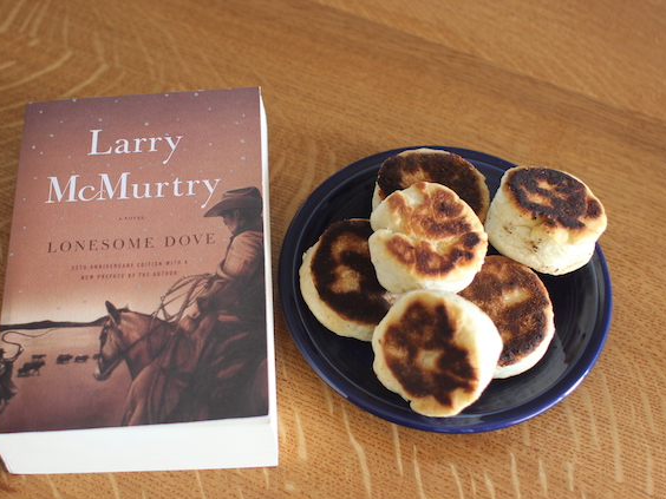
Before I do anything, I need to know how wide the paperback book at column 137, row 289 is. Close to 0.141 m.
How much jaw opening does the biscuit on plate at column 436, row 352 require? Something like 0.061 m.
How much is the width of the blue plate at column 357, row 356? That'd be about 0.175 m.
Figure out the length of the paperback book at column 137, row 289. Best guess, 0.200 m.
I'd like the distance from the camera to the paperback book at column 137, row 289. It's about 0.471 m away.
